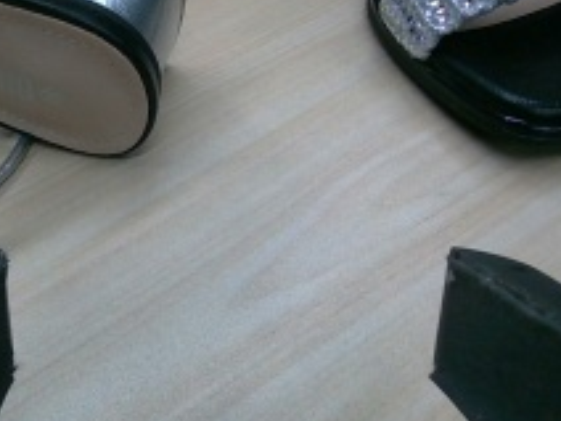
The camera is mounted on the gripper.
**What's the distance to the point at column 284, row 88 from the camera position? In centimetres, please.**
20.7 cm

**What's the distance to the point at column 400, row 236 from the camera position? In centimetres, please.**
17.0 cm

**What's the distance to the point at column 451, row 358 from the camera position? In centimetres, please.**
9.8 cm

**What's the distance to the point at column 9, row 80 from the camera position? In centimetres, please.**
16.4 cm

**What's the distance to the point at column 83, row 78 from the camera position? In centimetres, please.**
15.9 cm

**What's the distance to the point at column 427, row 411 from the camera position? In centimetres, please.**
13.9 cm

